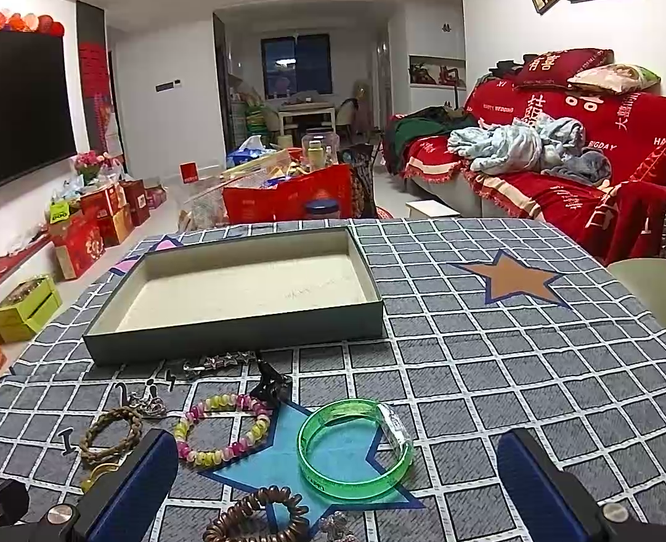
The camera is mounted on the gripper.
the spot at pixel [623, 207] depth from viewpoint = 756 millimeters
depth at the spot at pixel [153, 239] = 652 millimeters
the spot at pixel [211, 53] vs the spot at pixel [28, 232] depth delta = 2214 millimeters
